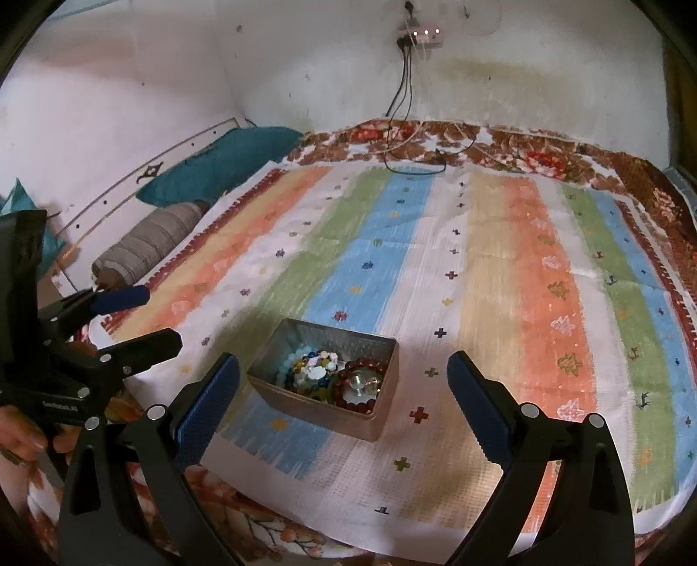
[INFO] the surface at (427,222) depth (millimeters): 514
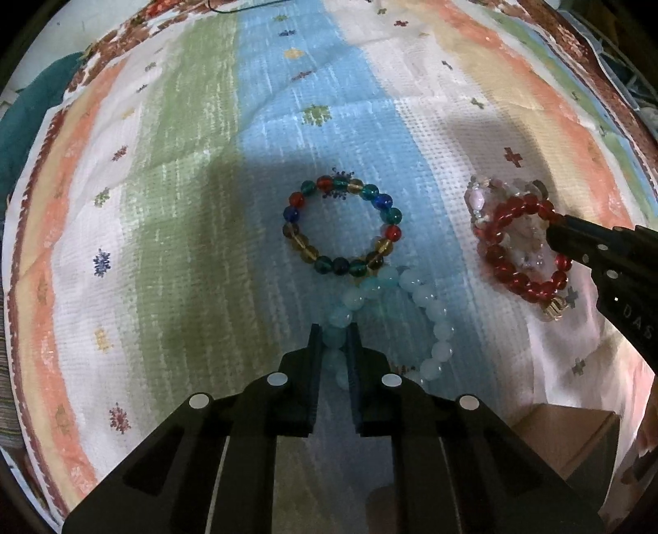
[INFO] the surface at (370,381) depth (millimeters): 79
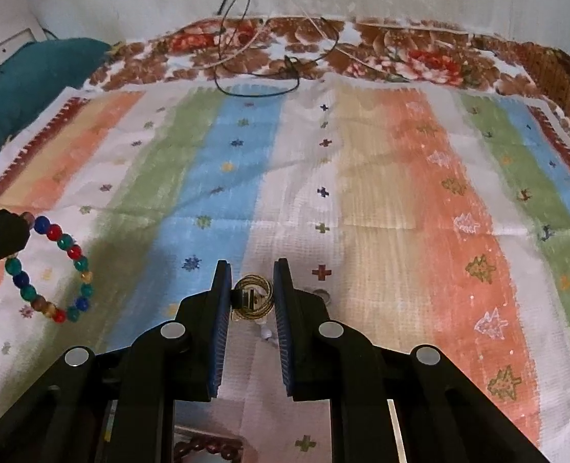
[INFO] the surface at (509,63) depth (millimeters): 620
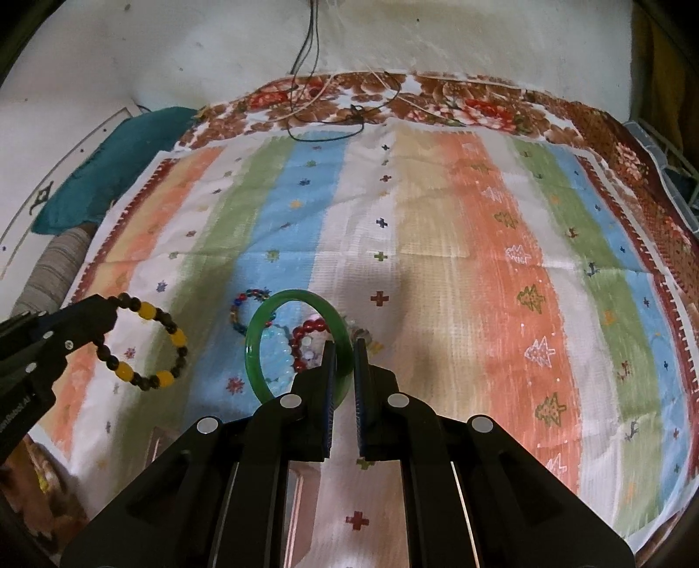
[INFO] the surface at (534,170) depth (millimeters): 424
